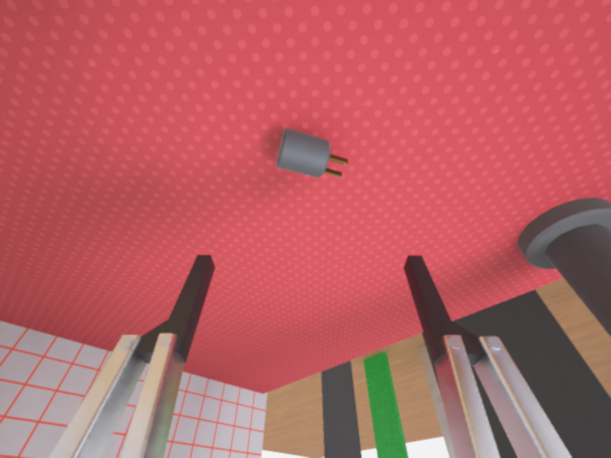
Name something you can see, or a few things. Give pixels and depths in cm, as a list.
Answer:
- charger [306,155]: 21.1 cm

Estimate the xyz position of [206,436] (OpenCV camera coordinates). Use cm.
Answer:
(-19.3, 40.6, 55.4)

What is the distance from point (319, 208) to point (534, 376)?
4.079 ft

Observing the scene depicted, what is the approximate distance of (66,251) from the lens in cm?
33.1

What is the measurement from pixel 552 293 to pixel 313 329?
164.8cm

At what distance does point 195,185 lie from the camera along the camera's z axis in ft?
0.88

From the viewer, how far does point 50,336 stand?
0.47m

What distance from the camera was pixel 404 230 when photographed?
1.010ft

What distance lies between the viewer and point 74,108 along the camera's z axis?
21.8cm

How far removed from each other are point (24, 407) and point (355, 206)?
1.818 feet

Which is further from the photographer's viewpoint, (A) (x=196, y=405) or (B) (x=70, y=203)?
(A) (x=196, y=405)

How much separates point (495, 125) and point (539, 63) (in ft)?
0.15

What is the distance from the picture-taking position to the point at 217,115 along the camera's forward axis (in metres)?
0.22

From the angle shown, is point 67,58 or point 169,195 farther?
point 169,195

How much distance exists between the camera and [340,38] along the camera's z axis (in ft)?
0.61

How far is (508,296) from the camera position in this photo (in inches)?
15.58

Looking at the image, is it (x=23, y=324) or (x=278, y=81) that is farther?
(x=23, y=324)

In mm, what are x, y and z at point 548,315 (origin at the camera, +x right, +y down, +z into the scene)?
(937, 333, 1092)
